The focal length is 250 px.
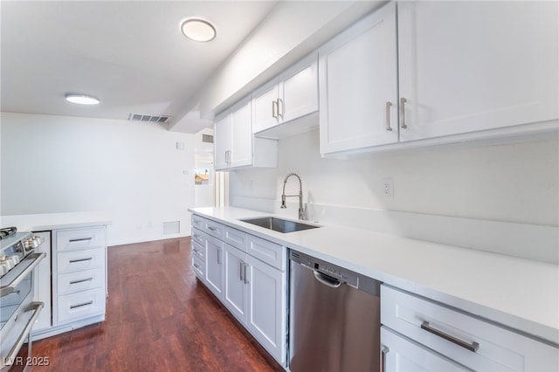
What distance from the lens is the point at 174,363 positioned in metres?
1.65

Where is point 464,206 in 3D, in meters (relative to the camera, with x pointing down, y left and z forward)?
(0.10, -0.94, 1.25)

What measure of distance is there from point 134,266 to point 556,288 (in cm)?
414

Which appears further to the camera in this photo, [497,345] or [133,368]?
[133,368]

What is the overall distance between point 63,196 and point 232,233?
4140 millimetres

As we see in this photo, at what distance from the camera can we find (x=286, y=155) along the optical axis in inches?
98.0

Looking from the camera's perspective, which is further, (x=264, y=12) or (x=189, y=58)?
(x=189, y=58)

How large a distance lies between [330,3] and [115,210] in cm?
501

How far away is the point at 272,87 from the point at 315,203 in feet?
3.40

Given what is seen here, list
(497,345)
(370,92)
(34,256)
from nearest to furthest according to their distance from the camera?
(497,345) < (370,92) < (34,256)

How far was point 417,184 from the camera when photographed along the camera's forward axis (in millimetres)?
1444

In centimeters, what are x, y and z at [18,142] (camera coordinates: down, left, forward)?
(-72, 431, 407)

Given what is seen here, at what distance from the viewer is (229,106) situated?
9.20ft

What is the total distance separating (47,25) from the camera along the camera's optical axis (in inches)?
75.4

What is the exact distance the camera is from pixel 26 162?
4.12m

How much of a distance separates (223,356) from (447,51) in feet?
7.08

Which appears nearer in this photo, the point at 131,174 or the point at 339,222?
the point at 339,222

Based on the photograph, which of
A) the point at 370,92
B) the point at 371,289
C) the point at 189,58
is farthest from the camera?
the point at 189,58

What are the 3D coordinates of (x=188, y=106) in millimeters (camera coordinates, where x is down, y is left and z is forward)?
(-1194, 1379, 3721)

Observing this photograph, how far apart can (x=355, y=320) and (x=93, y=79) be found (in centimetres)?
358

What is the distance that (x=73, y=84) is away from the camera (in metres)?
3.00

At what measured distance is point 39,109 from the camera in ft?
12.9

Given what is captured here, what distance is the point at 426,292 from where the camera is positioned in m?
0.80
